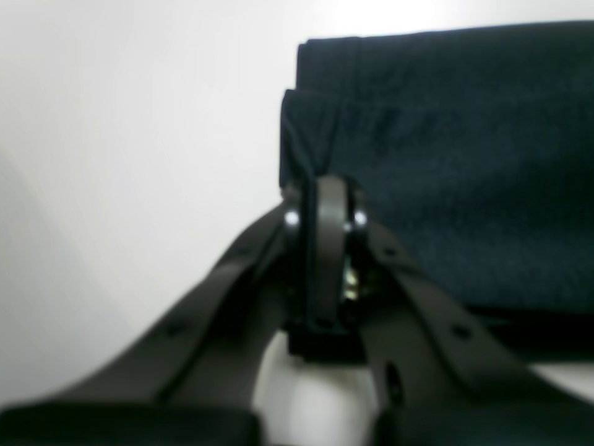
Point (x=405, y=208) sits 123 millimeters from the camera.
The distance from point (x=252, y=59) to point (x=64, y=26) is 105 millimeters.
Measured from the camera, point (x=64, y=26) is 177 millimeters away.
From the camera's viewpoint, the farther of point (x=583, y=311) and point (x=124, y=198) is point (x=124, y=198).
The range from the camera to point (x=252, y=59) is 151 millimeters.
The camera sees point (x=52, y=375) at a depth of 184 millimeters.
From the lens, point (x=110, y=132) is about 171 millimeters away.
